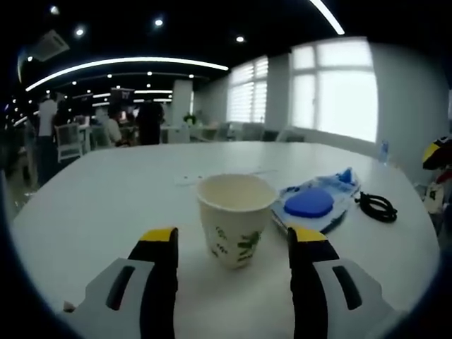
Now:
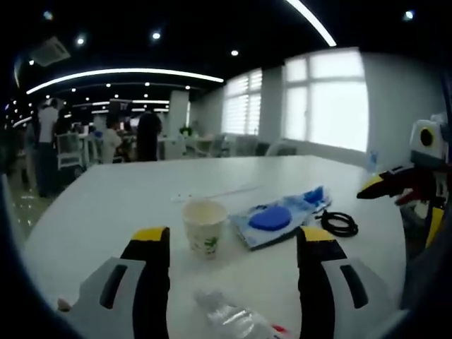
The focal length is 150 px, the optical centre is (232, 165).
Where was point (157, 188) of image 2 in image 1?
[158, 169]
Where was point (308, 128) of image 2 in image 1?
[317, 116]
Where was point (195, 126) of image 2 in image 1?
[199, 115]
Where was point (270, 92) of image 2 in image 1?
[276, 79]
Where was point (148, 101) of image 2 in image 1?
[151, 91]
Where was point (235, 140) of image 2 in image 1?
[241, 128]
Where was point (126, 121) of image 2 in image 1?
[128, 111]
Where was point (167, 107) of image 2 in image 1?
[170, 97]
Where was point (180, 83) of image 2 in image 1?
[183, 72]
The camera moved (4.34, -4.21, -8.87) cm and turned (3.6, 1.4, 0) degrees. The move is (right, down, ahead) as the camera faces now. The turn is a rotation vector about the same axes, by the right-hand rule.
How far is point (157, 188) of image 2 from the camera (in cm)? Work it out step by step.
Match in image 1: (158, 169)
Lens distortion: too large to triangulate
Depth ≈ 47.0 cm
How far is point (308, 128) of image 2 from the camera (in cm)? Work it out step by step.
Match in image 1: (317, 116)
Lens distortion: too large to triangulate
Depth ≈ 234.1 cm
